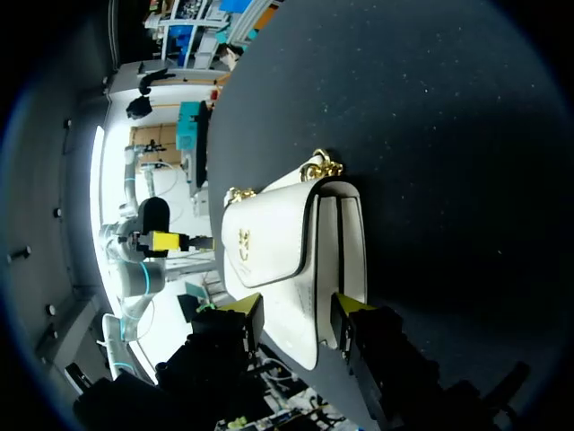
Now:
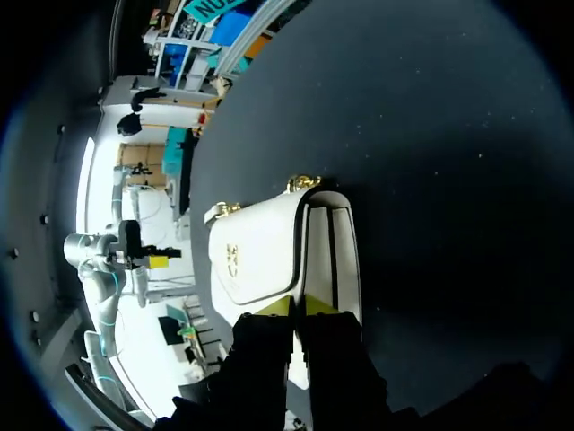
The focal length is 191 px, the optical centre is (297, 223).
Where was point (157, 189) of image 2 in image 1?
[172, 166]
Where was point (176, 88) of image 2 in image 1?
[185, 68]
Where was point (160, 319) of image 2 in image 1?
[179, 297]
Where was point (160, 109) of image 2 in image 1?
[170, 90]
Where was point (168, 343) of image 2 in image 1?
[187, 320]
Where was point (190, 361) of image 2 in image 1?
hidden
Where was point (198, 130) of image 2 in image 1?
[211, 105]
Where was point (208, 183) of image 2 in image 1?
[228, 141]
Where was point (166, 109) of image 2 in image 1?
[176, 90]
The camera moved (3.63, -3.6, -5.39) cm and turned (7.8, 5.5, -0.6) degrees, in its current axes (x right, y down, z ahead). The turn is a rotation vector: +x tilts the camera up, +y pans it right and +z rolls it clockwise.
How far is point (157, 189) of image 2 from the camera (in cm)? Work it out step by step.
Match in image 1: (172, 166)
Lens distortion: too large to triangulate
Depth by eye ≈ 239.6 cm
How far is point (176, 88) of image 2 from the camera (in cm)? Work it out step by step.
Match in image 1: (185, 68)
Lens distortion: too large to triangulate
Depth by eye ≈ 219.4 cm
